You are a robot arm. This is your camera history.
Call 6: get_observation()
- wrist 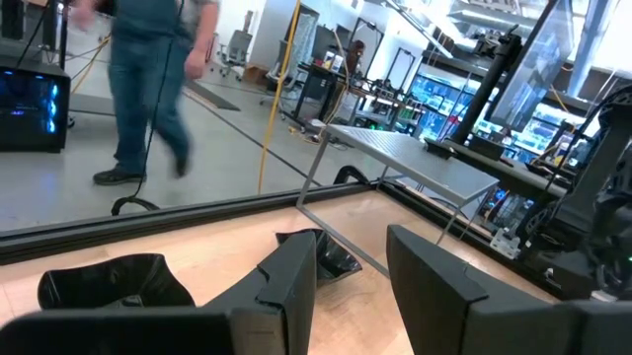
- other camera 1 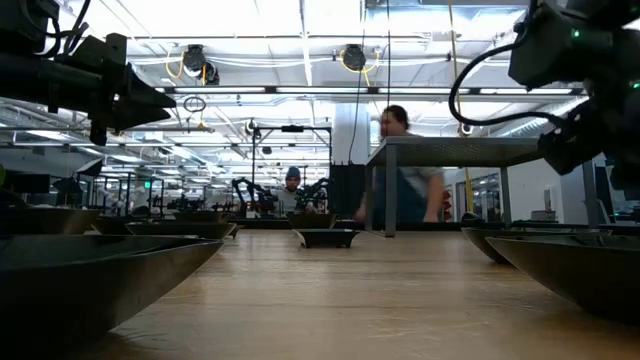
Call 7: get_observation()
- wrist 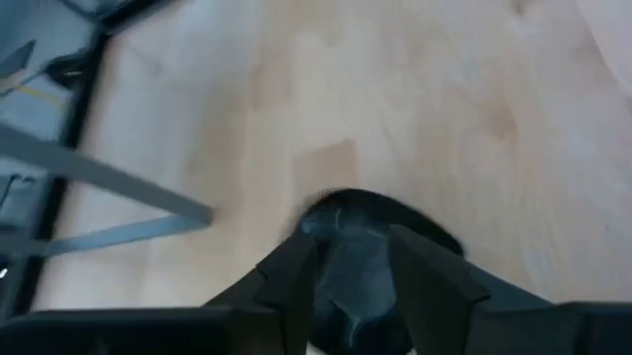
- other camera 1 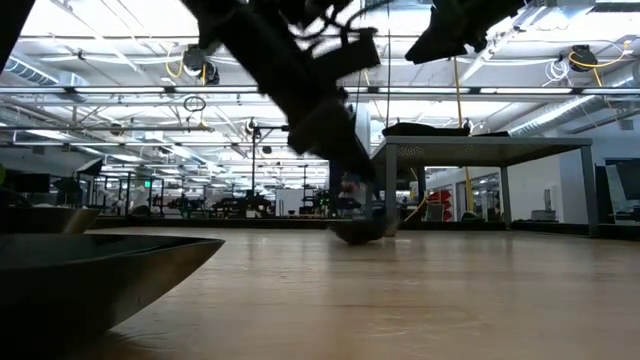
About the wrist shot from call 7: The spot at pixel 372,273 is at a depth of 16 centimeters.
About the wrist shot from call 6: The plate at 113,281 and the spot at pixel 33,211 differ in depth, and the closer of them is the plate at 113,281.
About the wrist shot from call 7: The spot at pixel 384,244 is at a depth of 16 centimeters.
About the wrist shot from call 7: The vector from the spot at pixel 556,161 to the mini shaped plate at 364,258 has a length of 10 centimeters.
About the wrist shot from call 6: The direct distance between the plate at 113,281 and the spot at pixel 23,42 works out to 238 centimeters.
